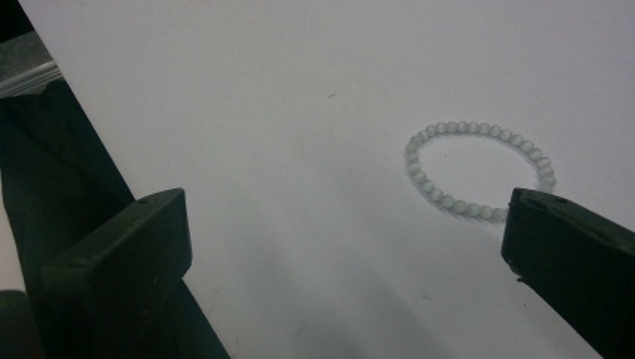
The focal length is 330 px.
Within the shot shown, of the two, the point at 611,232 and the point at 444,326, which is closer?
the point at 611,232

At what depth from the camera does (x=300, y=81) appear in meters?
0.20

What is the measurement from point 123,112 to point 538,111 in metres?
0.24

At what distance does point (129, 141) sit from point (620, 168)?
0.858 feet

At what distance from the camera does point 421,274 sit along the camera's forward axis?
0.14m

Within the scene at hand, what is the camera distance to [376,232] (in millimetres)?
151

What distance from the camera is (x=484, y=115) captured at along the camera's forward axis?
18.3 cm

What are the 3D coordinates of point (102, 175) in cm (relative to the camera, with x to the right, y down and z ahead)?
(-11.7, -0.2, 17.7)

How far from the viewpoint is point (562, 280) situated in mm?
75

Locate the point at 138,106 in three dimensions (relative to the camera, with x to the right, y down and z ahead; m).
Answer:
(-0.109, -0.044, 0.198)

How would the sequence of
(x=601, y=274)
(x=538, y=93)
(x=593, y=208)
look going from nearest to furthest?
(x=601, y=274)
(x=593, y=208)
(x=538, y=93)

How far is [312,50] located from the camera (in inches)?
8.54

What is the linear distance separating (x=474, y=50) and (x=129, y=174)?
22.1 cm

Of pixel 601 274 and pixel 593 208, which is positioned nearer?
pixel 601 274

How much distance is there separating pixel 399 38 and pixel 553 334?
18.6cm

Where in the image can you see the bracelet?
(479, 168)

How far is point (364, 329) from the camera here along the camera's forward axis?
0.13 m

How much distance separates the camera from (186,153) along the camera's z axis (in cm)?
17.8
